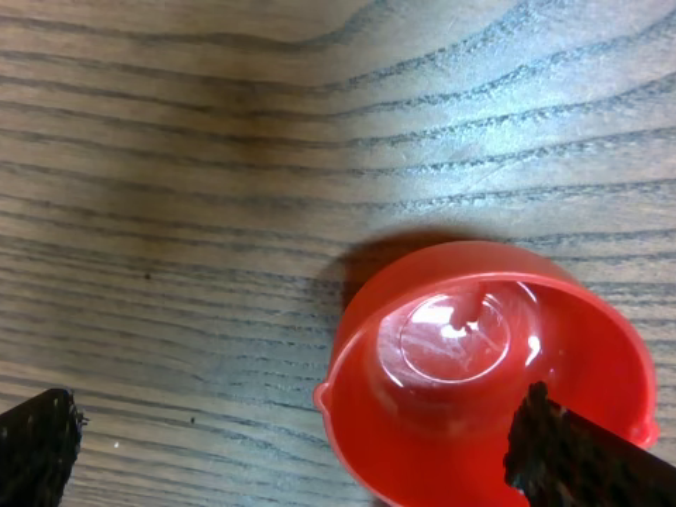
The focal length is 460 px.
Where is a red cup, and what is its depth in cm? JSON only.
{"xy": [473, 323], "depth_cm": 11.6}
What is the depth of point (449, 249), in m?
0.100
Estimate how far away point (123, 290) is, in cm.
12.7
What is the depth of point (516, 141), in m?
0.107
